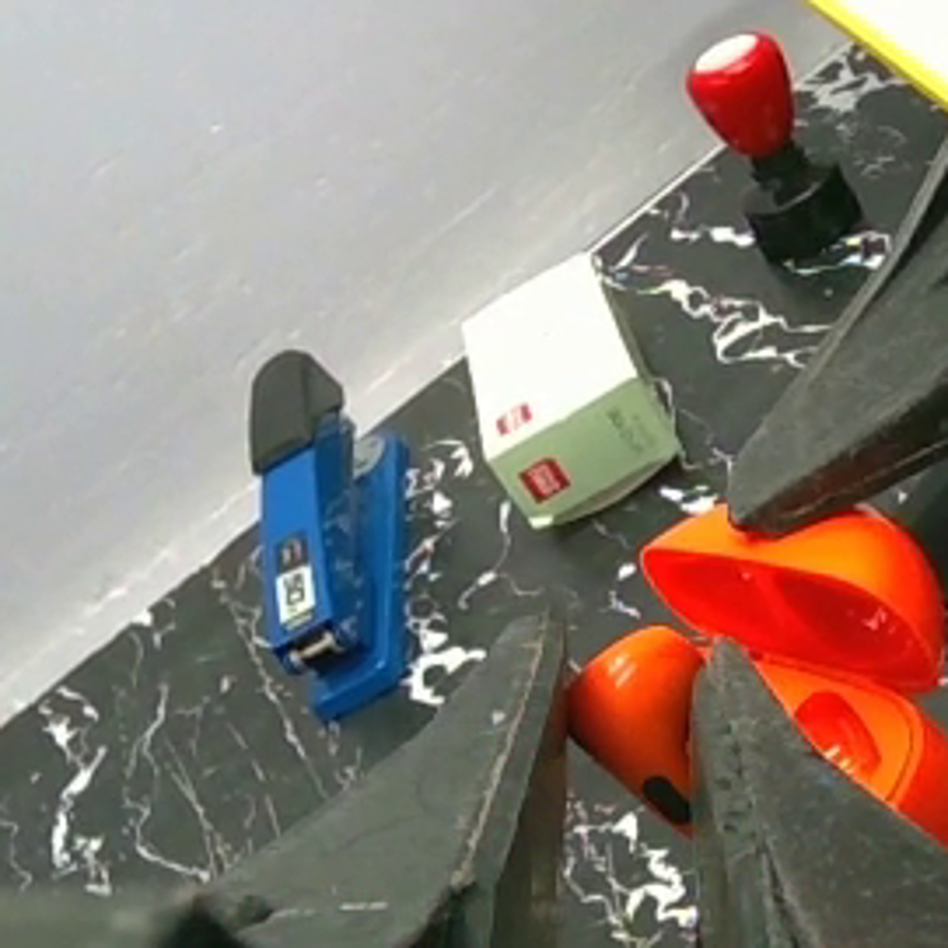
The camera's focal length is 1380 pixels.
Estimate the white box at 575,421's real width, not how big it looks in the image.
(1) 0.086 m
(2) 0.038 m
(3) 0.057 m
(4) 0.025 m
(3)
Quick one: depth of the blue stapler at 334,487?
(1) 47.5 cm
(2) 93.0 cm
(1)
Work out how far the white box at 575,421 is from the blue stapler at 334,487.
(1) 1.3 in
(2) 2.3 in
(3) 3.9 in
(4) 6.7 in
(3)
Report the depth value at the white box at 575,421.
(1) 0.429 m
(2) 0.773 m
(1)
